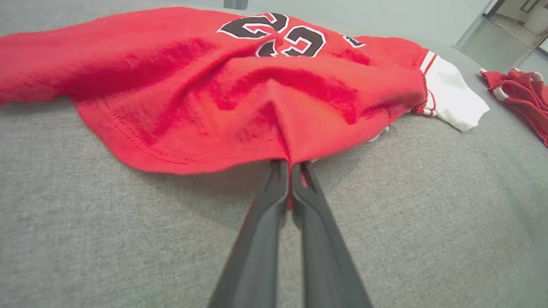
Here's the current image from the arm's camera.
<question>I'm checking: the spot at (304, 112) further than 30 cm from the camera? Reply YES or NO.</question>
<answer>NO.</answer>
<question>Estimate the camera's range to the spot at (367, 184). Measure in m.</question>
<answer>0.179 m.</answer>
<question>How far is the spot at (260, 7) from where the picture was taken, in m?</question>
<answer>0.634 m.</answer>
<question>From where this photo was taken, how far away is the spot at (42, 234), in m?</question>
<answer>0.112 m.</answer>
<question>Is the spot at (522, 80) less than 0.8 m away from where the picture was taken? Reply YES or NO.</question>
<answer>YES.</answer>
